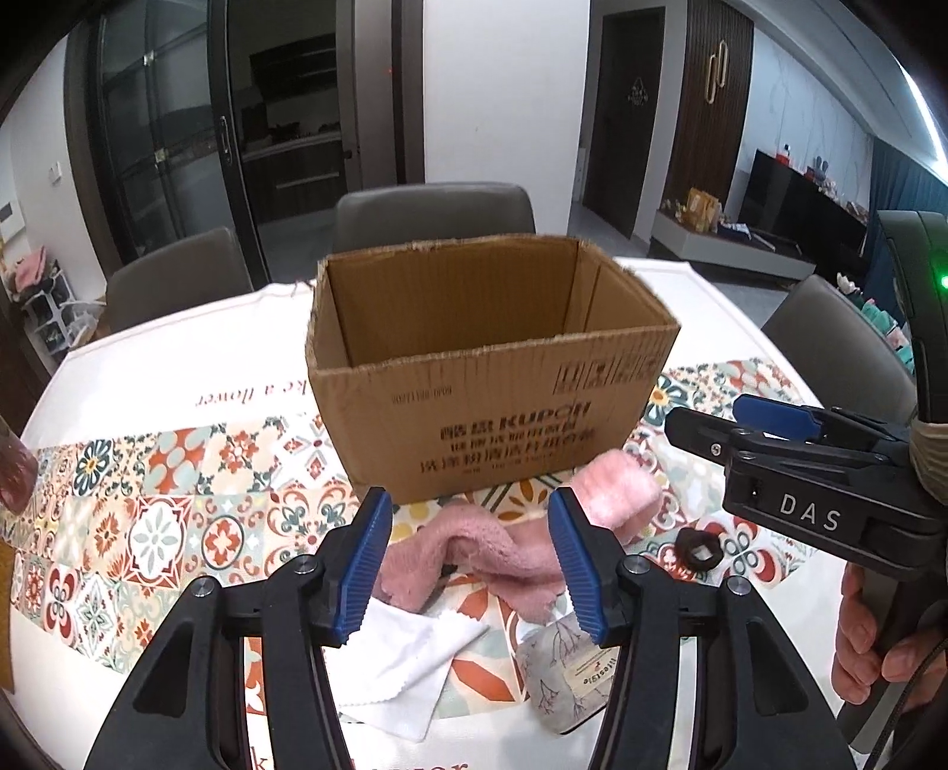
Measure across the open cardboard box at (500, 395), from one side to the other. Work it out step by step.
Actual size ≈ 20.2 cm
Edges: (477, 238), (513, 482)
Size in pixels = √((513 − 477)² + (482 − 238)²) = 247 px
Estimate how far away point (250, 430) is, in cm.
33.0
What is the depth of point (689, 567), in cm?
23.5
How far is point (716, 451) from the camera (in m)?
0.11
